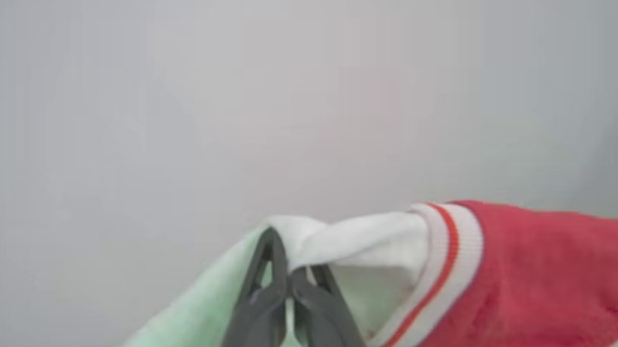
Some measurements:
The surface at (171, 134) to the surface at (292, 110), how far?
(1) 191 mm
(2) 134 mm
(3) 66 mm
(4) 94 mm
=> (4) 94 mm
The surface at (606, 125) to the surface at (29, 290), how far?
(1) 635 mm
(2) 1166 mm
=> (1) 635 mm
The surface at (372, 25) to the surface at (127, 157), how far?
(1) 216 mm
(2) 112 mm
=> (1) 216 mm
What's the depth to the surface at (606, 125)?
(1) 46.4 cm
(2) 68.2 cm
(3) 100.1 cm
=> (1) 46.4 cm
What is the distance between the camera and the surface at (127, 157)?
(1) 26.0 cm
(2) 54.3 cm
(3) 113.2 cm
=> (1) 26.0 cm
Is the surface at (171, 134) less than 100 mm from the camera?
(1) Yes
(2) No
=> (2) No
